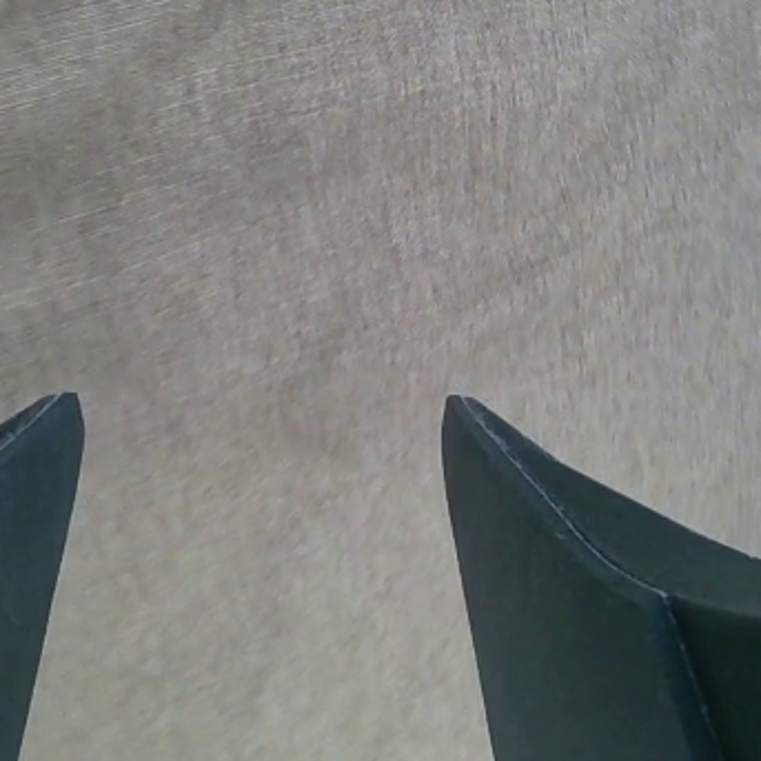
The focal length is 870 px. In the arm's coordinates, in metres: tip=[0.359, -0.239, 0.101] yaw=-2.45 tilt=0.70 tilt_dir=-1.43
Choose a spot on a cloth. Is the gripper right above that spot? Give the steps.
Cloth: pixel (254, 105)
Where the gripper would land: (140, 294)
Error right in the image ~ 0.032 m
Error up in the image ~ 0.046 m
Image right, in the arm's axes = (cos(yaw), sin(yaw)) = (cos(-2.45), sin(-2.45)) = (-0.770, -0.638)
Image up, in the arm's axes = (-sin(yaw), cos(yaw)) = (0.638, -0.770)
Move = error right * image right + error up * image up = 0.032 * (-0.770, -0.638) + 0.046 * (0.638, -0.770) = (0.005, -0.056) m
Target = tip + move = (0.359, -0.239) + (0.005, -0.056) = (0.364, -0.295) m
Length of the move = sqrt(0.005**2 + (-0.056)**2) = 0.056 m
Lined up (within 0.02 m)? 0.056 >= 0.02, so no
